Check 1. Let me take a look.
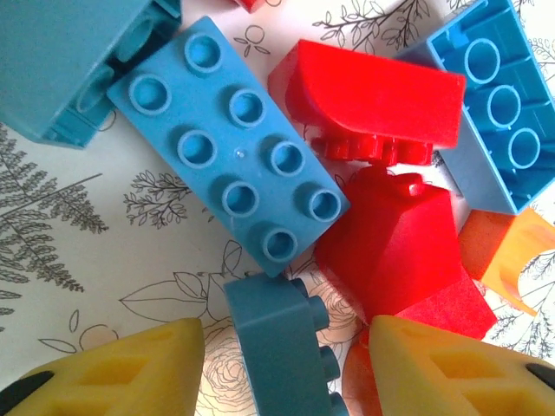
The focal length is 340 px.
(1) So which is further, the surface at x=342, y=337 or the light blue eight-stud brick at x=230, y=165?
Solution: The surface at x=342, y=337
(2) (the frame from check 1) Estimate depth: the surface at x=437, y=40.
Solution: 0.101 m
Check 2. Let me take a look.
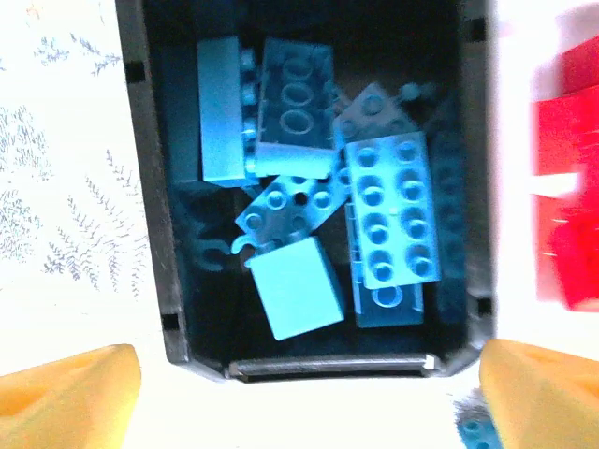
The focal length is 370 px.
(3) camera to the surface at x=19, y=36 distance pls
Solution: 0.200 m
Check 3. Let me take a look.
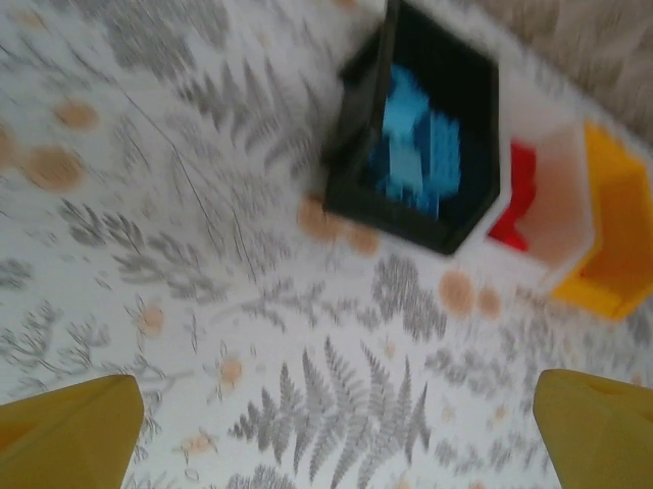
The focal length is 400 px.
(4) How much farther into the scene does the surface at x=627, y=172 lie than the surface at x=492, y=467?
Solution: 0.122 m
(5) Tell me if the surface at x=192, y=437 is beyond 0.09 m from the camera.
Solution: Yes
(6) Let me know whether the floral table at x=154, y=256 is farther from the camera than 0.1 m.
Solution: Yes
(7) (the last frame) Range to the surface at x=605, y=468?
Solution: 0.072 m
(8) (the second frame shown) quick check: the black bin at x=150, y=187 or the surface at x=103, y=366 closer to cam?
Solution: The surface at x=103, y=366
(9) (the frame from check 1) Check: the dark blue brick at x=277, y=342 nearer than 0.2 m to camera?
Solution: Yes
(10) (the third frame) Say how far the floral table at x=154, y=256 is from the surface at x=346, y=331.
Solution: 0.143 m
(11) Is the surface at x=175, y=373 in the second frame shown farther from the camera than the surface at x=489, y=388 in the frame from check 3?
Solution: No
